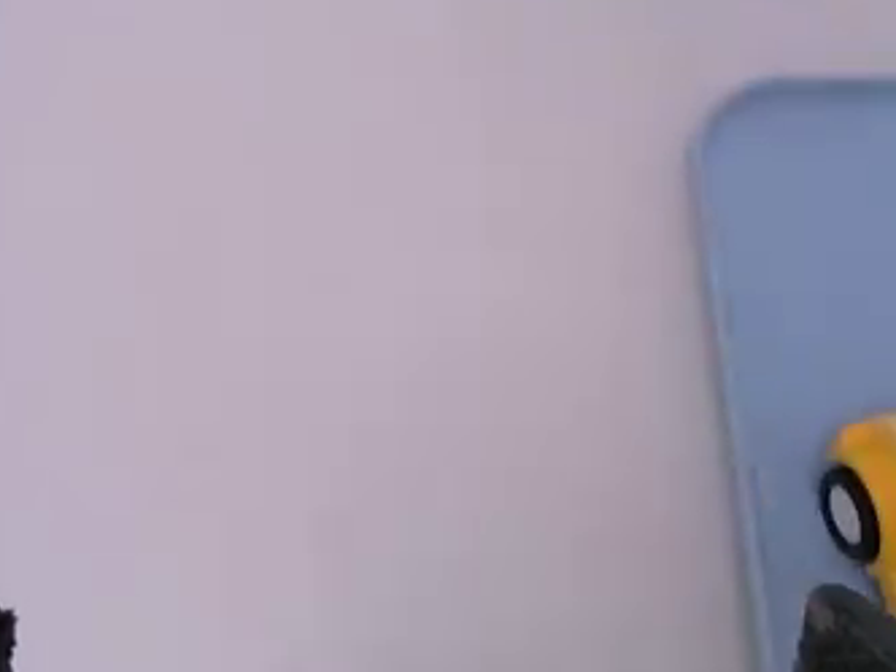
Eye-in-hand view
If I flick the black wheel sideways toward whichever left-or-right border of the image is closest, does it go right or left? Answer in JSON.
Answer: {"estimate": "right"}
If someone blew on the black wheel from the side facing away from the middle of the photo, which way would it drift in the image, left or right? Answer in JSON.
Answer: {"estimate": "left"}
